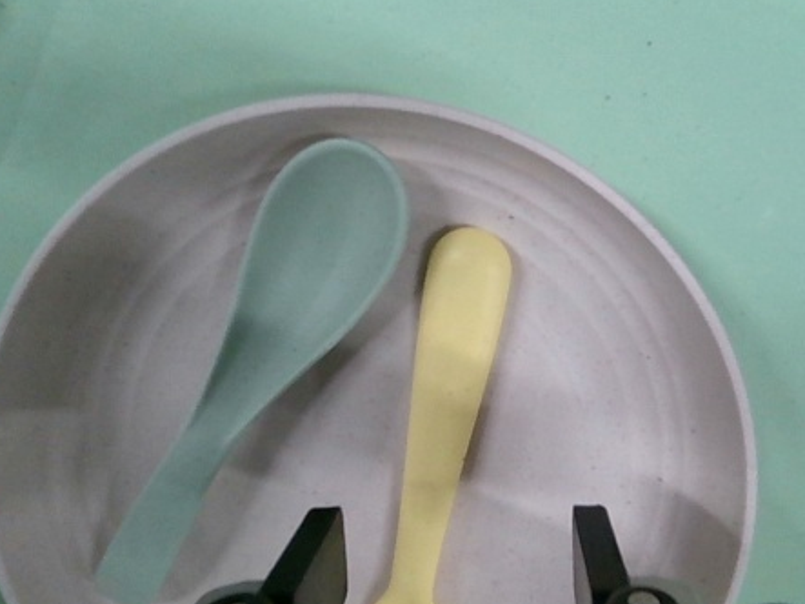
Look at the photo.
Measured against the grey-green spoon at pixel (x=327, y=235), the pale round plate at pixel (x=615, y=408) falls to the right in the image.
The small yellow plastic fork at pixel (x=469, y=268) sits, compared with the pale round plate at pixel (x=615, y=408), to the left in the photo.
Considering only the image's vertical axis, the way the pale round plate at pixel (x=615, y=408) lies from the grey-green spoon at pixel (x=327, y=235) is down.
